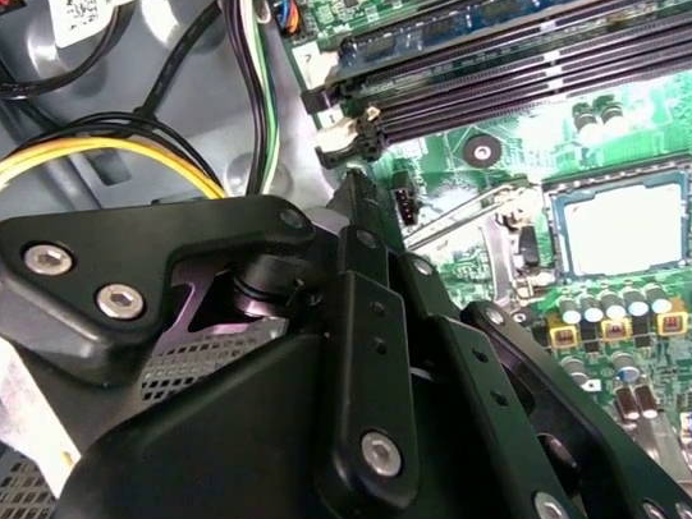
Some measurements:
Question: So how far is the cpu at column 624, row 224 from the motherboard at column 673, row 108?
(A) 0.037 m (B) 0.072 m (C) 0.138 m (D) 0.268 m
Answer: A

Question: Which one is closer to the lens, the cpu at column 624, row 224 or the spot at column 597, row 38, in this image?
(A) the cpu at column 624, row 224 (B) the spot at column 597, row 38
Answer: B

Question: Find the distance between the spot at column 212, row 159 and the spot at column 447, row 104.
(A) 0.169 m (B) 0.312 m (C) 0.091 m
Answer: C

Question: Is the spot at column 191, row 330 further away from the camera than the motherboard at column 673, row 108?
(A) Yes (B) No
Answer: B

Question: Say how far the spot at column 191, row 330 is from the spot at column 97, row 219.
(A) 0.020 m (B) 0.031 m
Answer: B

